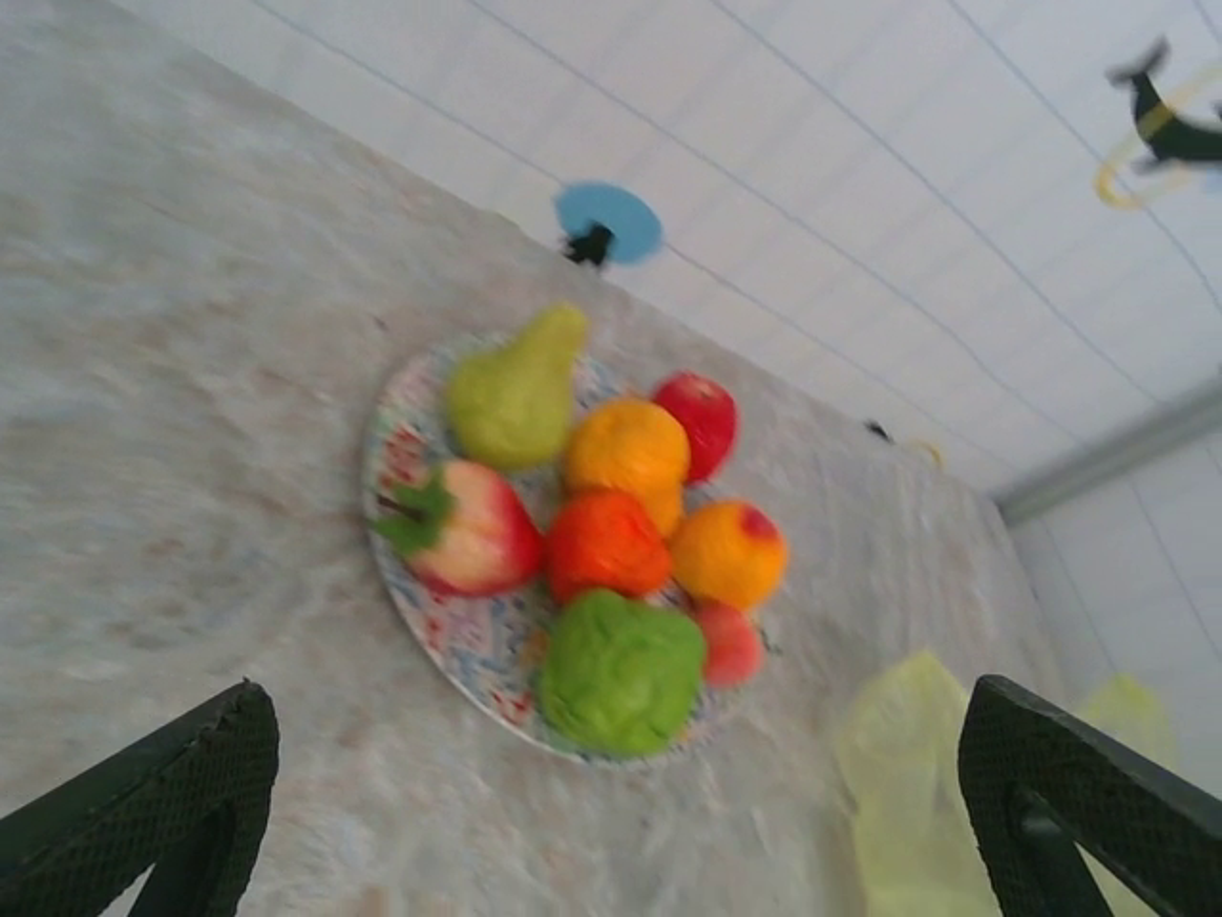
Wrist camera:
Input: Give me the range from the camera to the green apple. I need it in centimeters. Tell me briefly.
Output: Seen from the camera, the green apple lies at a depth of 30.0 cm.
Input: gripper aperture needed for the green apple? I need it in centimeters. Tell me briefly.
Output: The real-world width of the green apple is close to 6.7 cm.
